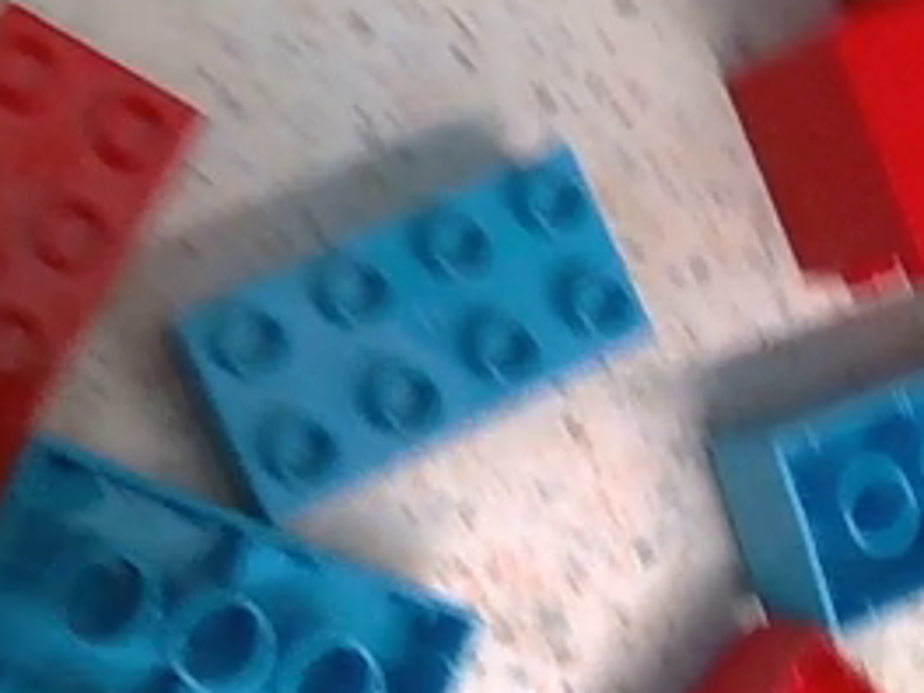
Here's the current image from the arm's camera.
From the viewpoint of the camera, is the red block seen at (901,127) to the right or left of the blue brick seen at (411,320)?
=> Right
Compared to the blue brick seen at (411,320), is the red block seen at (901,127) down or up on screen?
=> Up
From this view, does the blue brick seen at (411,320) appear narrower than 2 centimetres? (Y/N)
=> N
